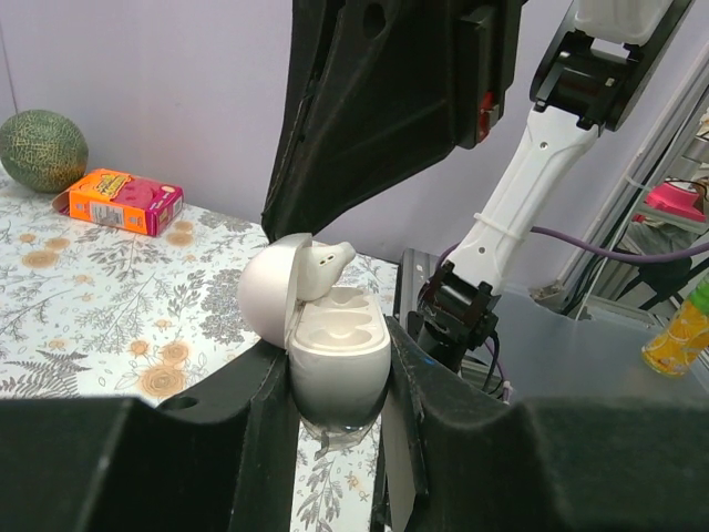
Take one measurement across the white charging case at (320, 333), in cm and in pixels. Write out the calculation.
Physical span ~ 5.1 cm
Endpoints: (279, 240), (362, 427)
Span in pixels = sqrt((362 - 279)**2 + (427 - 240)**2) = 205 px
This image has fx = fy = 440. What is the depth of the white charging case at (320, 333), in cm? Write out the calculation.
Distance = focal length * physical span / span in pixels = 440 * 5.1 / 205 = 10.9 cm
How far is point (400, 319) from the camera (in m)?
0.636
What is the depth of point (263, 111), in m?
0.708
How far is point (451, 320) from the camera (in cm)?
46.7
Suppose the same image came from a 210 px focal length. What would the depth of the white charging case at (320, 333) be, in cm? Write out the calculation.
Distance = focal length * physical span / span in pixels = 210 * 5.1 / 205 = 5.2 cm
